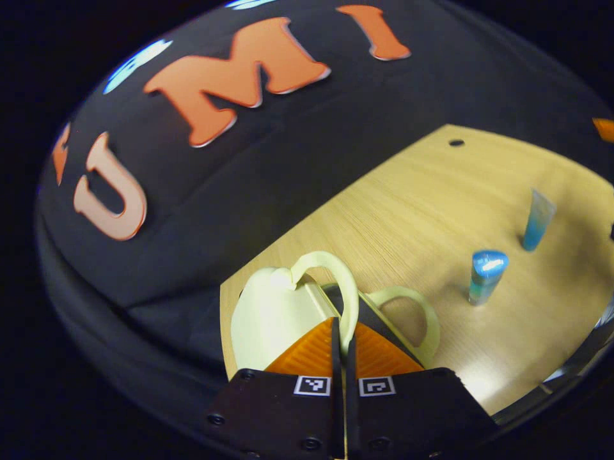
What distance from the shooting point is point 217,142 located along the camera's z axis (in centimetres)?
47.2

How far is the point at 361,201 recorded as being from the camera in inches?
22.63

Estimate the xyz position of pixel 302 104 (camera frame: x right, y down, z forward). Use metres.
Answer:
(-0.029, -0.401, 0.478)

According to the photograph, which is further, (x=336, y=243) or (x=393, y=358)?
(x=336, y=243)

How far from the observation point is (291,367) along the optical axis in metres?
0.077

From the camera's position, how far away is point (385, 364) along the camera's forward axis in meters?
0.074

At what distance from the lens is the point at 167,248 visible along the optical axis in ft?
1.853

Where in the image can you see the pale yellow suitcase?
(265,313)

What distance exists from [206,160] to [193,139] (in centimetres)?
8.0

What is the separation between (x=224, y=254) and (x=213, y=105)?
1.666 feet

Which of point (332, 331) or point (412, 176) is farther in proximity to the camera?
point (412, 176)

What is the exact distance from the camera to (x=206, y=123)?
0.421 metres

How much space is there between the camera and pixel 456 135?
530mm

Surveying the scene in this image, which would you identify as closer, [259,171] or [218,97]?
[218,97]

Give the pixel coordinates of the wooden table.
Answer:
(419, 191)

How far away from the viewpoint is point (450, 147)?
1.653ft

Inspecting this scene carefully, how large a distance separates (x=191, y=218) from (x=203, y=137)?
0.270m

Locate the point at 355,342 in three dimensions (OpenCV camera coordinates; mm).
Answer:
(25, 72, 97)

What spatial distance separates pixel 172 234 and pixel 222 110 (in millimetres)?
437
